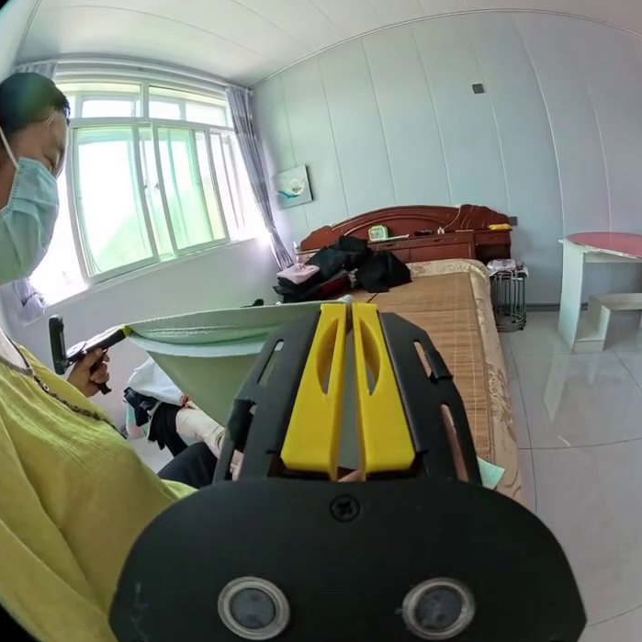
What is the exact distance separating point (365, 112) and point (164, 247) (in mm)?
2572

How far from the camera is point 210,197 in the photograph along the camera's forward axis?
2.769m

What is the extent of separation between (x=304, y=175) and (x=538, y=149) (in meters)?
2.674

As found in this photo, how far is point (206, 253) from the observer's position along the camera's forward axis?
8.606 feet

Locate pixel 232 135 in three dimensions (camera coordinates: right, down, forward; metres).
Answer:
(-1.277, -2.507, 2.914)

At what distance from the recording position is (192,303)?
2.486 m

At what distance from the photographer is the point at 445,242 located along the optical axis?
2219 mm

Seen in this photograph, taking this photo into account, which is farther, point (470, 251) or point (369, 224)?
point (369, 224)

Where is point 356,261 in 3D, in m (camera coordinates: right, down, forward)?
(0.321, -0.542, 2.287)

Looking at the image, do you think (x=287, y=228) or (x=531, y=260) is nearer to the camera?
(x=531, y=260)

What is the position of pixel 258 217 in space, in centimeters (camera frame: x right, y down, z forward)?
(-84.8, -136.0, 323.1)

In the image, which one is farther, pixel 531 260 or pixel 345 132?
pixel 345 132

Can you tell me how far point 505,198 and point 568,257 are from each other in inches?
35.57

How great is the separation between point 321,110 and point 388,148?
101.1 centimetres

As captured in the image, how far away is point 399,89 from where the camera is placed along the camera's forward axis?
1.994 meters

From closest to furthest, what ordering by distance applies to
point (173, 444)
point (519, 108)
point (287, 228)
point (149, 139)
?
1. point (173, 444)
2. point (519, 108)
3. point (149, 139)
4. point (287, 228)

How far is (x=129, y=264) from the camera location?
197.4 centimetres

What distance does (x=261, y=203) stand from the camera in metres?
3.144

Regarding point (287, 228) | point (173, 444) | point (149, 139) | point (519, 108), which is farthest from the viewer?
point (287, 228)

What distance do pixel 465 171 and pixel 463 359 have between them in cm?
220.3

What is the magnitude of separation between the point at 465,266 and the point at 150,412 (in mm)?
2464

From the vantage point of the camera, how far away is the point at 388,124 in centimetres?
223.1

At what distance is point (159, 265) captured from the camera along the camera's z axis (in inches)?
86.02
